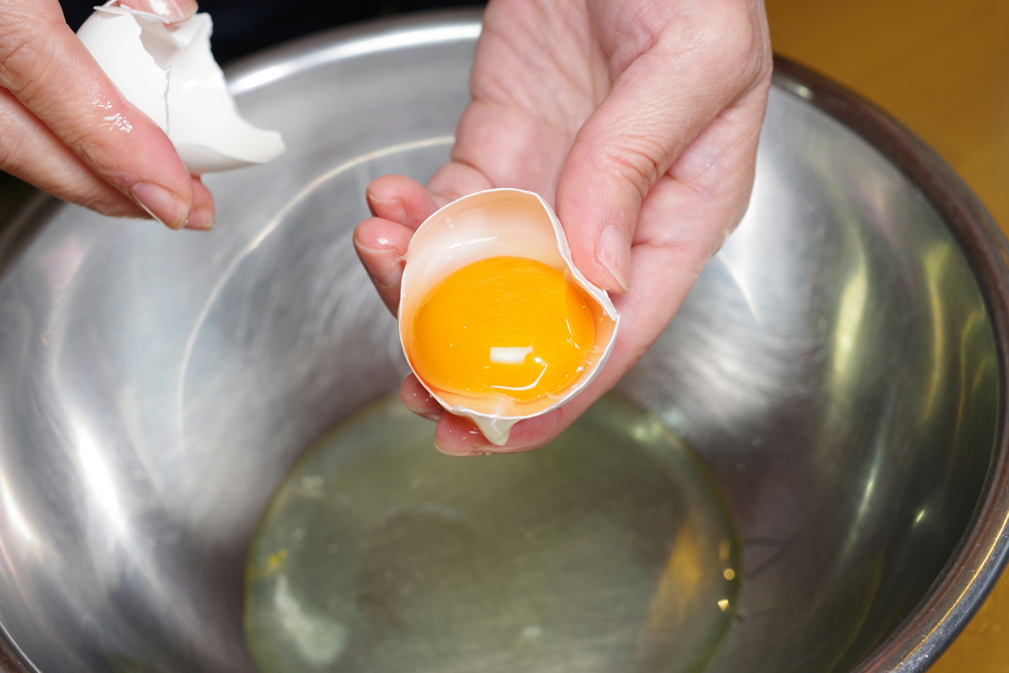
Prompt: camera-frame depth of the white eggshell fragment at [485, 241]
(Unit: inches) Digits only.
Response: 8.2

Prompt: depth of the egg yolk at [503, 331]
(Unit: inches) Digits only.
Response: 7.6

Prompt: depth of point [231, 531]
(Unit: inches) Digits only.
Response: 10.1

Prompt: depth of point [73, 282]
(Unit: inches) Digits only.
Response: 9.5

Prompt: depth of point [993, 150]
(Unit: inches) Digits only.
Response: 11.4

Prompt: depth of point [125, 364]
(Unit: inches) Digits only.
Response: 9.8

